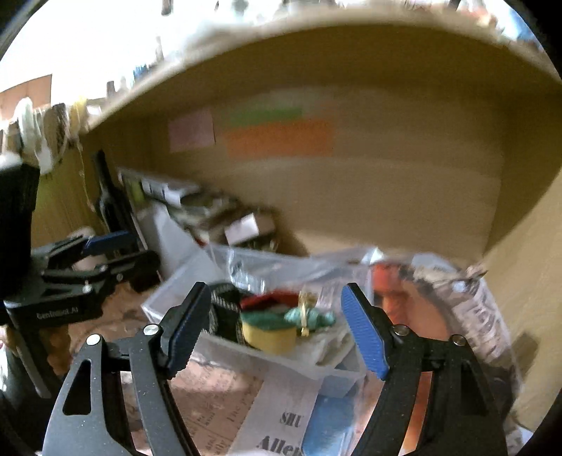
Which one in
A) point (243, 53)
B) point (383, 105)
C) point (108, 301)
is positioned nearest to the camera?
point (243, 53)

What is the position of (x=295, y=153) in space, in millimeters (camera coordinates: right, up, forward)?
(35, 138, 358)

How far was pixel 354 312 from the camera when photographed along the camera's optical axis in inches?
3.75

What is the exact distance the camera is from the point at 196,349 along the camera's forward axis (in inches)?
8.99

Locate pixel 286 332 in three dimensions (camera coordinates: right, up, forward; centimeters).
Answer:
(0.9, -8.6, 17.3)

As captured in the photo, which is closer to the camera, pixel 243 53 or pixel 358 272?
pixel 243 53

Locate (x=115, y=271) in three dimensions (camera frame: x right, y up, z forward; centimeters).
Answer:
(-11.2, -2.7, 11.9)

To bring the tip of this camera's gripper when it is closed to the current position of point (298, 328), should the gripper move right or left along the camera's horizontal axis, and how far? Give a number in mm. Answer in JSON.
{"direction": "right", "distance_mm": 21}

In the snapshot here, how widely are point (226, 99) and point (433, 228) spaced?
0.452 m

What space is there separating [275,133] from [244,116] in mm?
74

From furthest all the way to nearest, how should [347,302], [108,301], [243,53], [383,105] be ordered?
1. [108,301]
2. [383,105]
3. [243,53]
4. [347,302]

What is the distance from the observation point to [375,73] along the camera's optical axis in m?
0.201

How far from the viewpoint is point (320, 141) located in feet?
1.084

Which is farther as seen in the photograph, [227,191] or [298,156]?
[227,191]

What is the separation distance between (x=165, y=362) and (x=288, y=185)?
365 millimetres

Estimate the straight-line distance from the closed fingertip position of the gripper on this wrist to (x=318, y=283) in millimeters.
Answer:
240

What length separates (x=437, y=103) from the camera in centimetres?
21.3

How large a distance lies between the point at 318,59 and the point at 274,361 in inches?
11.75

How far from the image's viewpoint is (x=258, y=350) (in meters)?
0.174

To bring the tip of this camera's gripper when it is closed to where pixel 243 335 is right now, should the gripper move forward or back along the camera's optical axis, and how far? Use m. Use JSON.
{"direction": "forward", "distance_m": 0.085}

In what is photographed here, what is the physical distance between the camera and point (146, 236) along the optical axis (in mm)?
355

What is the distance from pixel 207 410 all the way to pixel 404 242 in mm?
392

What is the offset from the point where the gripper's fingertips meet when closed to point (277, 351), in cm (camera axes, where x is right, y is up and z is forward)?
(0.1, -7.0, 4.3)

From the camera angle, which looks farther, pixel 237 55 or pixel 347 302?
pixel 237 55

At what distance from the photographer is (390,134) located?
27.5 centimetres

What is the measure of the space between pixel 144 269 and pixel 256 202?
12.46 inches

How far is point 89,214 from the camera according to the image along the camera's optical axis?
1.138 ft
